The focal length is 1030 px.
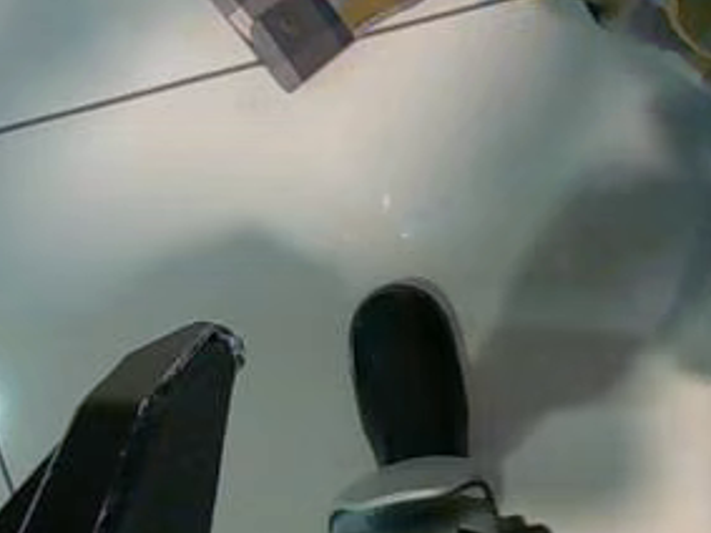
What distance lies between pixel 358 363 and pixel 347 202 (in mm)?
101

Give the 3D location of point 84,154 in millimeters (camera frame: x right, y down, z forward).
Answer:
(-166, -70, 643)

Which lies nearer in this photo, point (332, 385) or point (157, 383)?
point (157, 383)

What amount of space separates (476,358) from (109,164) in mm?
261

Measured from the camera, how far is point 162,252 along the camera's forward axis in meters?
0.652

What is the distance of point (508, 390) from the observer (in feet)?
2.171

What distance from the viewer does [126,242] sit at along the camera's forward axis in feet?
2.140

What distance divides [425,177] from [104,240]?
0.205 m

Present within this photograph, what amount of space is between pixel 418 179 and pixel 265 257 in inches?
4.27

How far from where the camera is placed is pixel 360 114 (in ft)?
2.065

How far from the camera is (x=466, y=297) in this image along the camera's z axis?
0.650m

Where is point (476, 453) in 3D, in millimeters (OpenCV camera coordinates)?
(80, 123, 671)

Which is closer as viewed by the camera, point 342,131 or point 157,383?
point 157,383

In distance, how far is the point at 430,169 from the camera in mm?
634

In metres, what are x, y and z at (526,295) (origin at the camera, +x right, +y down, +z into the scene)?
(0.110, 0.018, 0.649)

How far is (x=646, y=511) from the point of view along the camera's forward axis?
2.210 feet

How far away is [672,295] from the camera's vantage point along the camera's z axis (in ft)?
2.118

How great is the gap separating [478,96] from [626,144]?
0.325 feet

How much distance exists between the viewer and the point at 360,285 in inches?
25.63

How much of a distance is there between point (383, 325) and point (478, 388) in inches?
3.17
